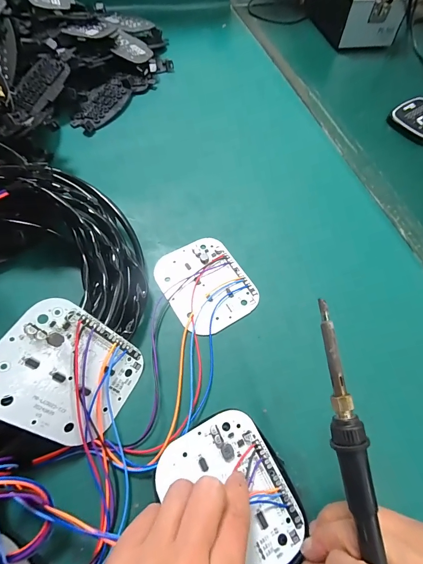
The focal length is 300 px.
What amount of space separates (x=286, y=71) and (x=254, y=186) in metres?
0.294

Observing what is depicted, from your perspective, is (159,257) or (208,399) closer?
(208,399)

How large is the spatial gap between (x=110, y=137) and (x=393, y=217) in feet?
1.322

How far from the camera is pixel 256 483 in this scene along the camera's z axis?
22.3 cm

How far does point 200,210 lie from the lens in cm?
37.2

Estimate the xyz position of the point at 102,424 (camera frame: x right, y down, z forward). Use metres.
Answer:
(-0.084, 0.112, 0.249)

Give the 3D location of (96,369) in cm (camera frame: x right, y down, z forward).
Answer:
(-8.8, 6.9, 24.9)

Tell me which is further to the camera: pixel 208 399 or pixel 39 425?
pixel 208 399

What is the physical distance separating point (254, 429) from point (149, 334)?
0.125 metres

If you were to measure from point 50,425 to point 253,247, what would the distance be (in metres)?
0.246

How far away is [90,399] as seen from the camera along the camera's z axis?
244 mm

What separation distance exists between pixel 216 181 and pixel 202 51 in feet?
1.108

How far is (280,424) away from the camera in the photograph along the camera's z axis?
0.828 feet

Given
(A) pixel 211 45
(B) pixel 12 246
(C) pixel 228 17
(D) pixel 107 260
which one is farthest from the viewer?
(C) pixel 228 17

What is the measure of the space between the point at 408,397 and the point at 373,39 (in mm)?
668

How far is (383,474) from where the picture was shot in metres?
0.356

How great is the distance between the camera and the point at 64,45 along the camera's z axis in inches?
18.41

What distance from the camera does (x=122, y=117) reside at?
464 mm

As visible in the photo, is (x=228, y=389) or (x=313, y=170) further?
(x=313, y=170)

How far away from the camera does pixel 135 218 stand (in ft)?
1.174

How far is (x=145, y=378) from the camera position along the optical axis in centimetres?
27.3

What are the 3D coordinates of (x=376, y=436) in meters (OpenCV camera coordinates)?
(0.214, 0.199, 0.370)

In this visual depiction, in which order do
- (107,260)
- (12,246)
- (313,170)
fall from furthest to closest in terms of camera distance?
(313,170) > (12,246) > (107,260)
